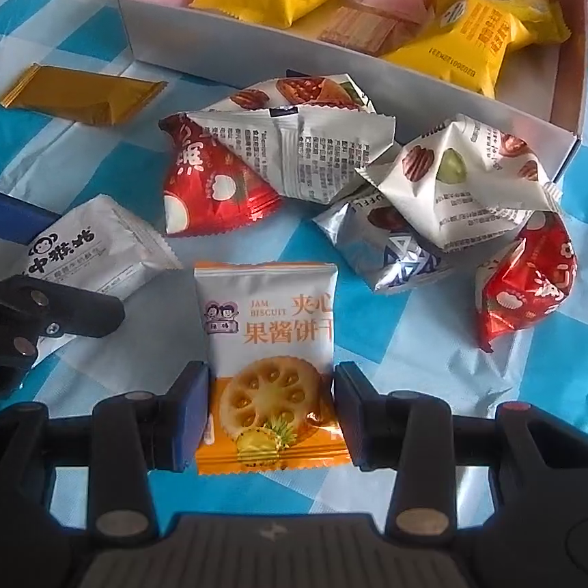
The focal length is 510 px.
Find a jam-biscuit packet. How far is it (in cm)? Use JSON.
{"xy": [269, 321], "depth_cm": 15.1}
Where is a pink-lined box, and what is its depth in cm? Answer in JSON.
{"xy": [539, 105], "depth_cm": 25.9}
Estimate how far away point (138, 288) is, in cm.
20.4
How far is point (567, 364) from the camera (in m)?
0.180
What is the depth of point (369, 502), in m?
0.159
